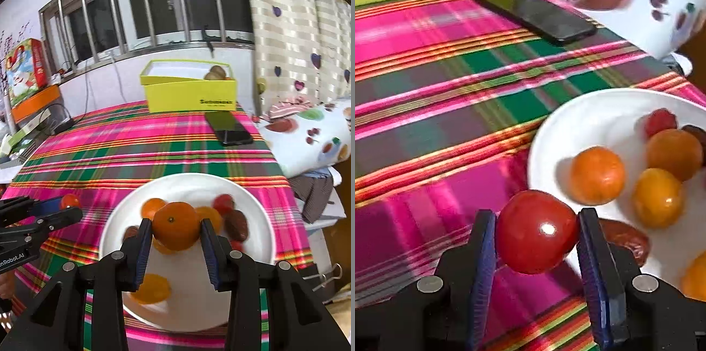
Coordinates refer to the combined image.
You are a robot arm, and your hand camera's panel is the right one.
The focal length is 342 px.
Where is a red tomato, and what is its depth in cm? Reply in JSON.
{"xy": [536, 232], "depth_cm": 10.7}
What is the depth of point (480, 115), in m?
0.261
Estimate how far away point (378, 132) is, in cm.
23.3
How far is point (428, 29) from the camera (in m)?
0.356
